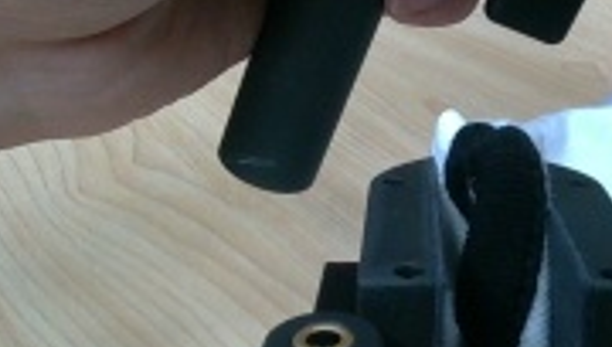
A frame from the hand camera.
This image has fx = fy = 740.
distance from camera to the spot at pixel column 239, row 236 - 28.3 cm.
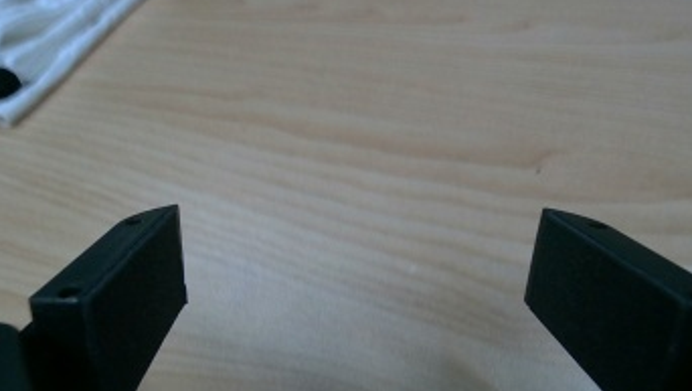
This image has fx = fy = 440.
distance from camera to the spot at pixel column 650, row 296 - 7.0 cm.
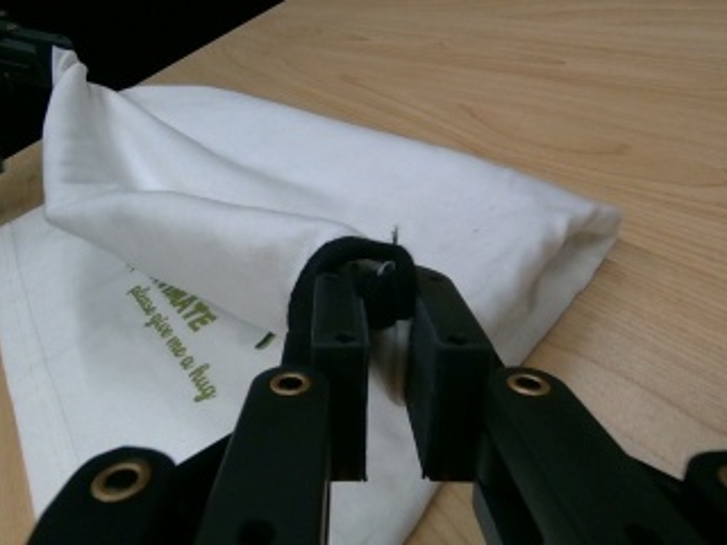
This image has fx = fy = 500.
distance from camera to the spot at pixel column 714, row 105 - 22.1 cm.
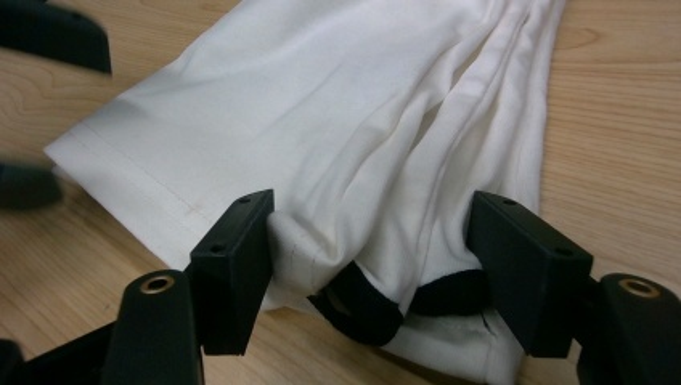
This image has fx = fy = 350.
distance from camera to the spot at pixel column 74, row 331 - 13.4 cm.
